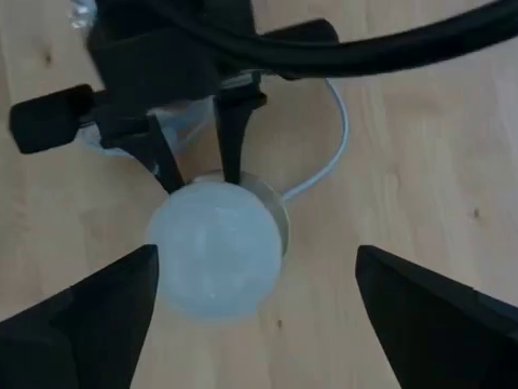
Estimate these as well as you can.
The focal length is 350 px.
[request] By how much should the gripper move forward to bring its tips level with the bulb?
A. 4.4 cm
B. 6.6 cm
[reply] A.
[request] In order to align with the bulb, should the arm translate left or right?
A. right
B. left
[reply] B.
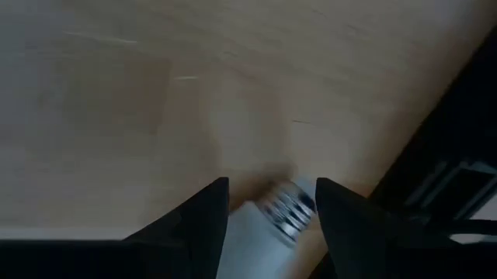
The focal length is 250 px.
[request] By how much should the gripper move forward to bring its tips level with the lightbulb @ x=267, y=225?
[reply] 1.1 cm
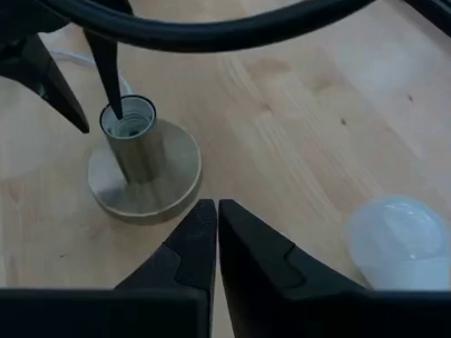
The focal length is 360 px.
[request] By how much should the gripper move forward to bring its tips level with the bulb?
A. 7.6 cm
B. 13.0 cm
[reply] B.
